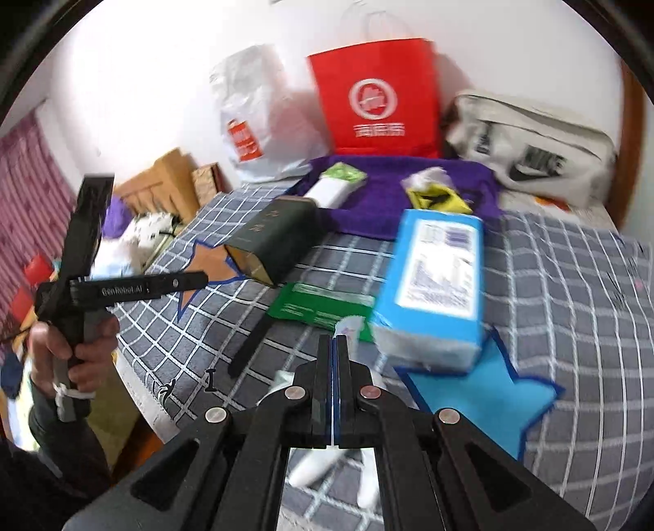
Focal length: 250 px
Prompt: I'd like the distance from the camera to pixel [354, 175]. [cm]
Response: Roughly 43.4 centimeters

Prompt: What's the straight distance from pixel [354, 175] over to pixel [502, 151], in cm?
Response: Roughly 28.0 centimeters

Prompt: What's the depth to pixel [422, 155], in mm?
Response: Roughly 426 millimeters

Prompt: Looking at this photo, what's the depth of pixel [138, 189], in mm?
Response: Roughly 1062 millimeters

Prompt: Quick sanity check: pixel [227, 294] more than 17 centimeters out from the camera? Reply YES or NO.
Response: YES

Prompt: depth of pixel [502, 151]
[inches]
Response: Roughly 12.8 inches

